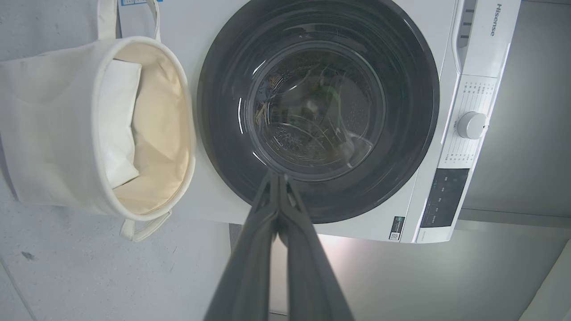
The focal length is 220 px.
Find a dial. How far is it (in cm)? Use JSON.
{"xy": [473, 124], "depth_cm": 36.0}
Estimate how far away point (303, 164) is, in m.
0.49
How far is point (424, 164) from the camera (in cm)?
40.4
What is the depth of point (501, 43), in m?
0.33
